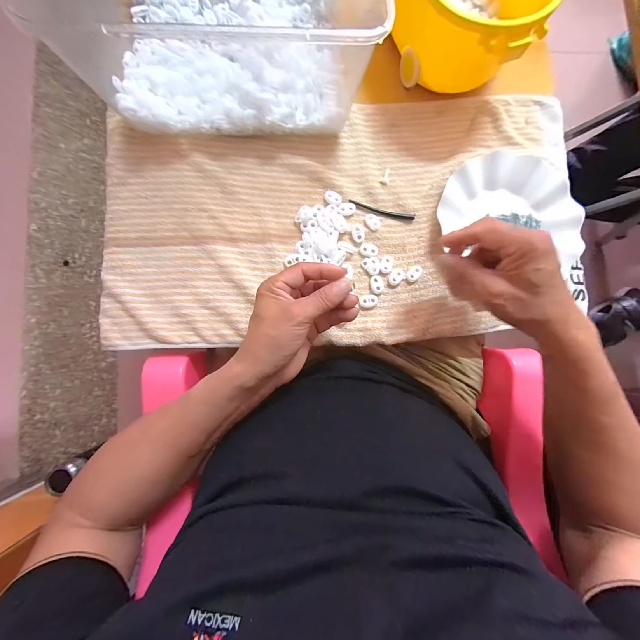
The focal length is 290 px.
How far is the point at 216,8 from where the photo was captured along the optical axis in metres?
0.377

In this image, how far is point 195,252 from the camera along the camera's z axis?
0.349m

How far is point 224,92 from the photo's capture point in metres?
0.346

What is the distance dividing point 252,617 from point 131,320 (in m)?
0.296

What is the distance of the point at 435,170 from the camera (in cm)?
38.1

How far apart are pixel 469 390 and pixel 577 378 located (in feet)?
0.418

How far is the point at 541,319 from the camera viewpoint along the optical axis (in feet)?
0.801

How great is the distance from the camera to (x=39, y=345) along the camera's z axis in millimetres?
744

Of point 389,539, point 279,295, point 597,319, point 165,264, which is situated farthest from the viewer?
point 597,319

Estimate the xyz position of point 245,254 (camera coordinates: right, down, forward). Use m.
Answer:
(-0.091, -0.080, 0.350)

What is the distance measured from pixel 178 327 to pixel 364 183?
0.292 meters

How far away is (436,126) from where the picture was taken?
0.394m

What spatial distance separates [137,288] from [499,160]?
0.474 meters

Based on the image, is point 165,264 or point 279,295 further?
point 165,264

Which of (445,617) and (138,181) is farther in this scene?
(138,181)

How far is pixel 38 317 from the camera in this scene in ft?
2.623

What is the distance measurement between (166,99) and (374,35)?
0.252 metres

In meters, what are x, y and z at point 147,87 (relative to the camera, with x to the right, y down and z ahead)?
(-0.201, -0.270, 0.335)

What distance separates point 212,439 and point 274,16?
0.506 m

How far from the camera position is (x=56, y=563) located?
0.225 m

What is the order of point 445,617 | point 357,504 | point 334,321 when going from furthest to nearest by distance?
point 334,321, point 357,504, point 445,617

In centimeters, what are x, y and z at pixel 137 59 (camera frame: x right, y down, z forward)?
(-21.9, -31.1, 34.5)
